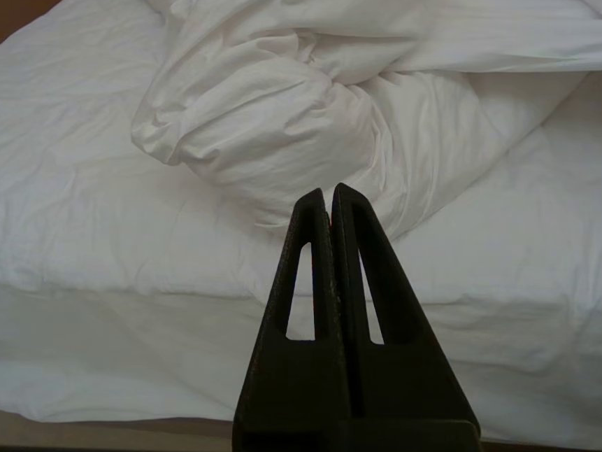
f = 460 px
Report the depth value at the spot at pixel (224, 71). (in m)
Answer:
~0.357 meters
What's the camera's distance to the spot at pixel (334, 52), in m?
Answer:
~0.414 meters
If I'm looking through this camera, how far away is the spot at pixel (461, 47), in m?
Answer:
~0.478 meters
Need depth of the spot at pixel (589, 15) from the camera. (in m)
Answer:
~0.508 meters
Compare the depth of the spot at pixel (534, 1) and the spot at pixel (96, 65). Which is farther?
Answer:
the spot at pixel (96, 65)
